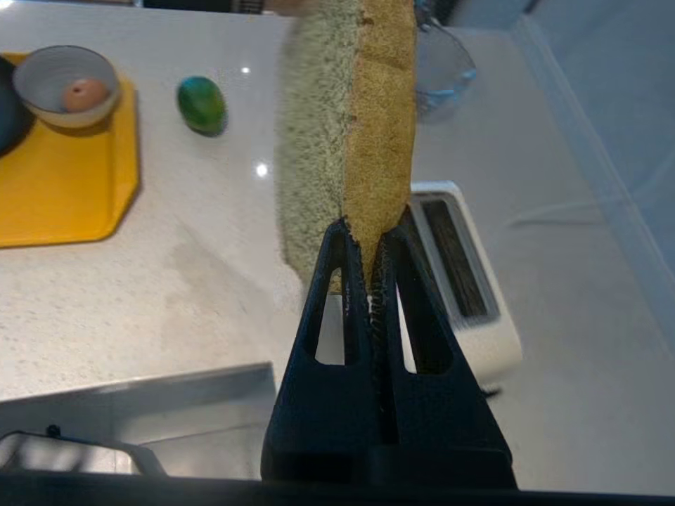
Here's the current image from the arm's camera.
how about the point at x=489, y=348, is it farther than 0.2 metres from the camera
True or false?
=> True.
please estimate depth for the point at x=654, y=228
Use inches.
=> 29.2 inches.
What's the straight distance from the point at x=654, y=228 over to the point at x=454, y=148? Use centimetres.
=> 34.4 centimetres.
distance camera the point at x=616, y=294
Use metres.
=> 0.734 metres.
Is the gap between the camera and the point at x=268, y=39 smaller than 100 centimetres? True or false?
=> True.
